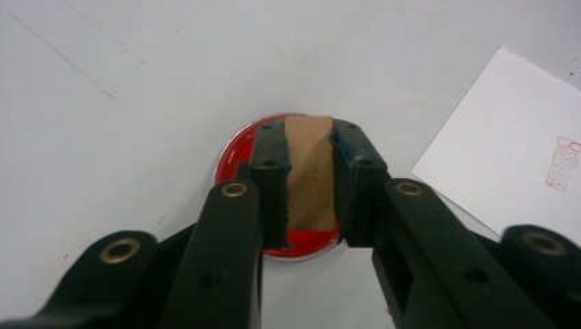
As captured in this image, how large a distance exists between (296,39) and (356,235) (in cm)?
14.8

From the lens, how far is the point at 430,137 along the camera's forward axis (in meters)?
0.175

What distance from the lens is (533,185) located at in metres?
0.166

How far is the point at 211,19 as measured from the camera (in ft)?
0.652

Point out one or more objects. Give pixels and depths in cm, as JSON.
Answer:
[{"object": "faint red imprint", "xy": [563, 163], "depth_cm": 16.9}, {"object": "small wooden stamp block", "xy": [310, 170], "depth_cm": 10.1}]

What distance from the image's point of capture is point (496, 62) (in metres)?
0.187

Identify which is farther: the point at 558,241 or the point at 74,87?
the point at 74,87

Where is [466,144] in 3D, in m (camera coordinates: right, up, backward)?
(0.103, 0.012, -0.173)

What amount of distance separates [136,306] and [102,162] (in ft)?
0.491

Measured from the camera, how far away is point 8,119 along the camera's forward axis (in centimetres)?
18.1

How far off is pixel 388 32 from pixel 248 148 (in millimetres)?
121

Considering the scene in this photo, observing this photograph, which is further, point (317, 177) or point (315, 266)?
point (315, 266)

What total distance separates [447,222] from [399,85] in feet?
0.451

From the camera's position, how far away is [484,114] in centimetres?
17.8

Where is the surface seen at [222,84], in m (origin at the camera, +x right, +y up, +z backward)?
(-0.043, 0.050, -0.186)

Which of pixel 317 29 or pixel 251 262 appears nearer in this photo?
pixel 251 262

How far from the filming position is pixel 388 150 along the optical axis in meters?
0.173

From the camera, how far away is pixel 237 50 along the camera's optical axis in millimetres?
192
